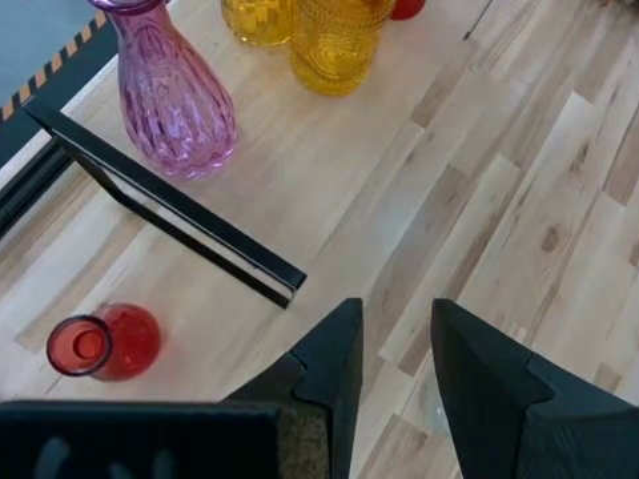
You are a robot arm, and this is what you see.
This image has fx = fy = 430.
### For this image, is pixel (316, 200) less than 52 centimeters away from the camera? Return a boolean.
True

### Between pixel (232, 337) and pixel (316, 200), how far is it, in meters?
Roughly 0.188 meters.

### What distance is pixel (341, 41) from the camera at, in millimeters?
Roughly 272 millimeters.

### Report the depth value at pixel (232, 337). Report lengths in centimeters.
Roughly 43.0 centimeters.

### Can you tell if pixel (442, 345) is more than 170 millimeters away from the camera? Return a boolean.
False

